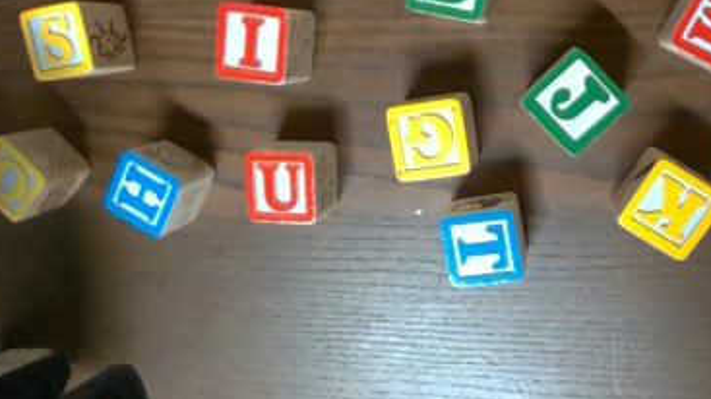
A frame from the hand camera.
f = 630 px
> If this photo were printed on thin paper and held up to a light, would the blue-framed block at (504, 274) look to the right or left of the yellow block at (673, 210) when seen from the back?
right
> To put a marker next to the blue-framed block at (504, 274) on the side farthest from the yellow block at (673, 210), should it go on the right or left of the blue-framed block at (504, 274) in the photo?
left
> Taking image rows numbered from the top, is the row of the blue-framed block at (504, 274) minus the row of the green-faced cube at (574, 101) negative or positive?
positive
> A horizontal line sweeps up the photo from the bottom edge. Which of the blue-framed block at (504, 274) or the yellow block at (673, 210) does it touch first?
the blue-framed block
> Which side, left or right, should the arm veer to deliberately nudge the green-faced cube at (574, 101)?
right
